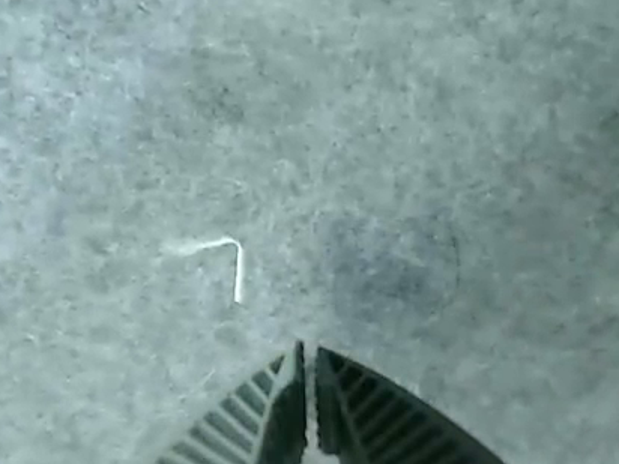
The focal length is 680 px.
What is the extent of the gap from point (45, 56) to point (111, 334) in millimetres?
54

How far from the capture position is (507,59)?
120 mm

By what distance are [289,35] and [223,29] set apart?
0.038 ft

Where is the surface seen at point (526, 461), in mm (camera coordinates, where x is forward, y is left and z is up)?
(140, -46, -49)

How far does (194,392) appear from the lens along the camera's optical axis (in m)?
0.140

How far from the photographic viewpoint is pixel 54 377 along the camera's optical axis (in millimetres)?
141

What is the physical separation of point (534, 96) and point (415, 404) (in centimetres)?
5.9

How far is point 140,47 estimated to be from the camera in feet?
0.409

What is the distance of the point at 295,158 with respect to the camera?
127mm

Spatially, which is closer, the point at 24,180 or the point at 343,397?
the point at 343,397

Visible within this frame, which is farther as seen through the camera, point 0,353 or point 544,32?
point 0,353

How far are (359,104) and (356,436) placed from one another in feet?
0.193

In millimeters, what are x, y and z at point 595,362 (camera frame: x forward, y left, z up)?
(133, -58, -26)

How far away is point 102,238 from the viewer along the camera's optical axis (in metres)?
0.134

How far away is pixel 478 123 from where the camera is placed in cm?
12.3

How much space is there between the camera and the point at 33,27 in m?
0.125

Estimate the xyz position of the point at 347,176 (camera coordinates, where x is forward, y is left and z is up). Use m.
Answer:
(0.128, -0.007, 0.010)

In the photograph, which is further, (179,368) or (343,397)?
(179,368)

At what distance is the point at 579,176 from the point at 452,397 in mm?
51

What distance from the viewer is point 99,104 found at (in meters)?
0.128

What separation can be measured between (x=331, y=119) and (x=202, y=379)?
0.192 ft
